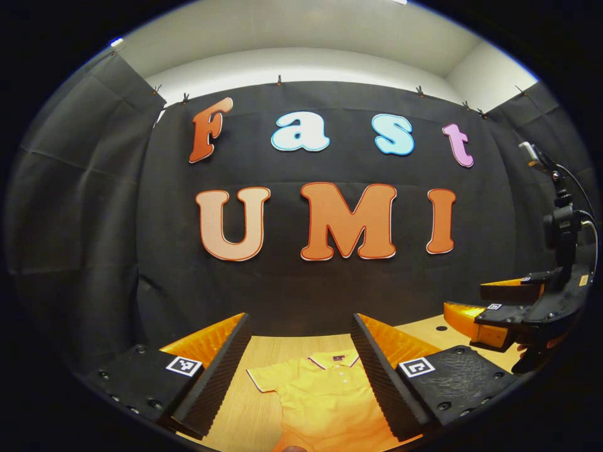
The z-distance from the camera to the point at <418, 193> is 77.8 centimetres.
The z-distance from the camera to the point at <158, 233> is 76.8 centimetres.
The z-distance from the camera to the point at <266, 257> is 79.7 centimetres.
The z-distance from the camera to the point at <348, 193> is 79.6 centimetres.
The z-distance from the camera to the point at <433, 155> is 77.9 centimetres.
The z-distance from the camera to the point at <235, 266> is 79.2 centimetres.
